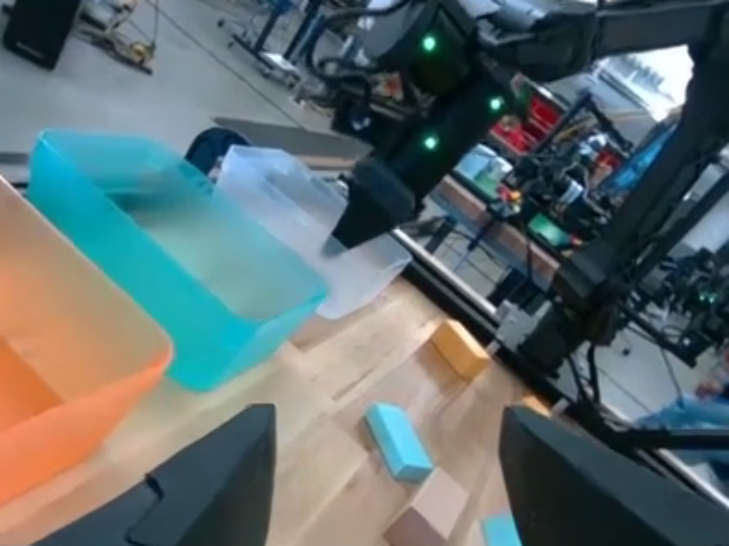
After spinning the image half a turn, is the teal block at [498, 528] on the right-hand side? No.
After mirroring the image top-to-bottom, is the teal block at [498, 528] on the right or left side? Right.
